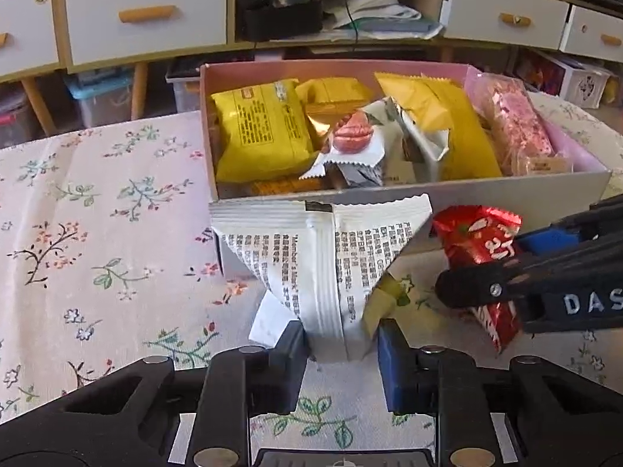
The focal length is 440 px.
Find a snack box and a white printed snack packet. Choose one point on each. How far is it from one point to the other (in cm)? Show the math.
Snack box: pixel (542, 200), depth ≈ 24.6 cm
White printed snack packet: pixel (320, 258), depth ≈ 13.6 cm
Gap in the image plane ≈ 12.9 cm
Depth gap = 24.6 - 13.6 = 11.0 cm
Straight-line distance = sqrt(gap in the image plane^2 + depth gap^2) = sqrt(12.9^2 + 11.0^2) = 17.0 cm
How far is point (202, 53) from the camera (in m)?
0.923
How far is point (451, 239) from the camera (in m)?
0.199
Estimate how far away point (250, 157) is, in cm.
24.2
